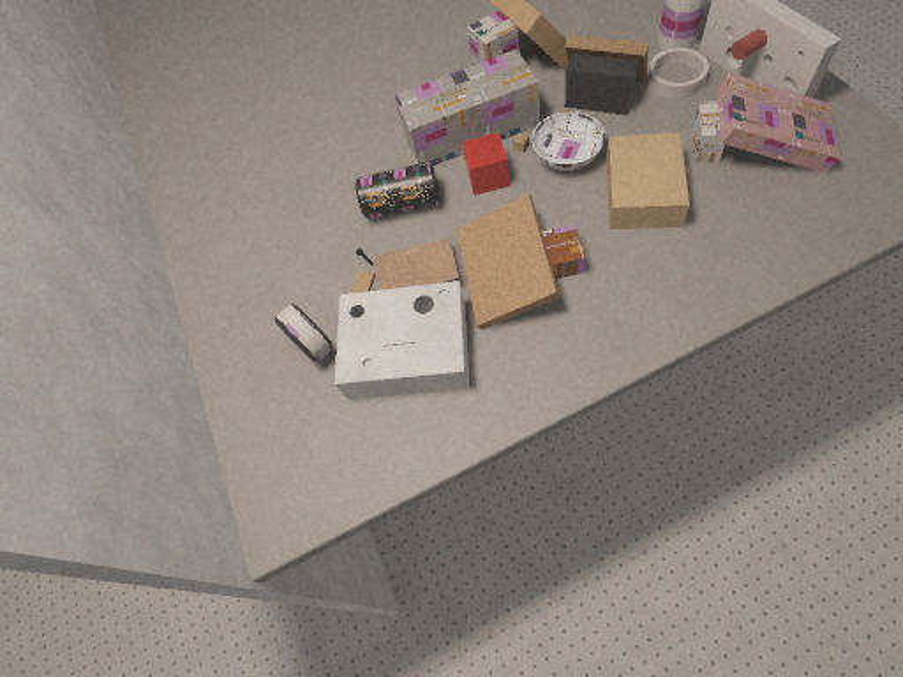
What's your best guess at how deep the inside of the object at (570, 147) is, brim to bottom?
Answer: 31 millimetres.
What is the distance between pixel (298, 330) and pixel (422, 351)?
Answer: 165 millimetres.
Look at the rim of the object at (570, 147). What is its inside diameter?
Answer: 106 millimetres.
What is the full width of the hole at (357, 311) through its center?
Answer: 21 millimetres.
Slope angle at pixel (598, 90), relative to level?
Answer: 90°.
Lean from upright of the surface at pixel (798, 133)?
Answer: 69°.
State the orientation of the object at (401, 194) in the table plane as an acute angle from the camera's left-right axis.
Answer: 8°.
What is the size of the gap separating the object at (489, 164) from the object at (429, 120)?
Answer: 32 millimetres.
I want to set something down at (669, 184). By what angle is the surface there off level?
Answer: 0°.
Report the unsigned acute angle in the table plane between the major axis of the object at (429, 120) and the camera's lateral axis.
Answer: 19°.
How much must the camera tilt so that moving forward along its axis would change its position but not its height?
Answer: 61°.
